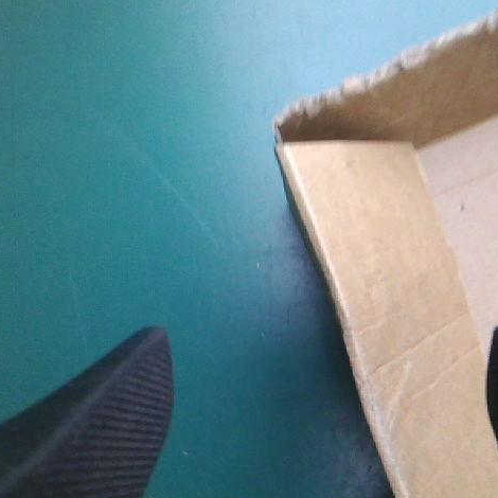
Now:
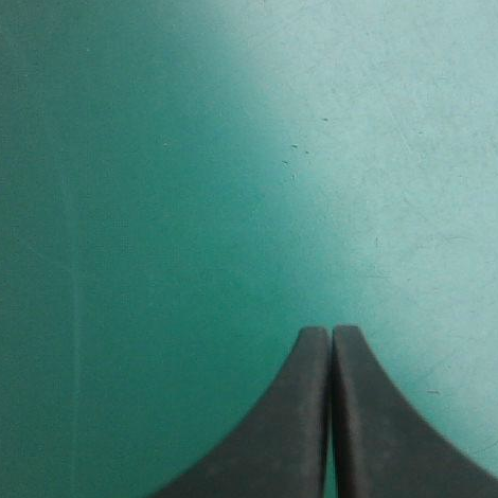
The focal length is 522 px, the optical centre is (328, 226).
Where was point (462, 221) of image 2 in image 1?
out of view
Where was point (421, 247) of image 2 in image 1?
out of view
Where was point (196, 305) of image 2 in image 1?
out of view
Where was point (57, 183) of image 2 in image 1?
out of view
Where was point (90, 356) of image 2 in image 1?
out of view
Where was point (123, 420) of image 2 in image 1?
out of view
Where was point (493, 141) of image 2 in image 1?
out of view
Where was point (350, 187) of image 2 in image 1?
out of view
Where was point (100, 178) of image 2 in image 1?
out of view
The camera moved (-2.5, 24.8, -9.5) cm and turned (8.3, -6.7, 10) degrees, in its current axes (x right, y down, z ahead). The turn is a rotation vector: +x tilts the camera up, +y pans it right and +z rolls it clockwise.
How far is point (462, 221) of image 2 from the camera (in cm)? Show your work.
Match in image 1: out of view, so can't triangulate
Estimated depth: about 32.7 cm
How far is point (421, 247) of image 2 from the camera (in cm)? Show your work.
Match in image 1: out of view, so can't triangulate
Estimated depth: about 32.6 cm
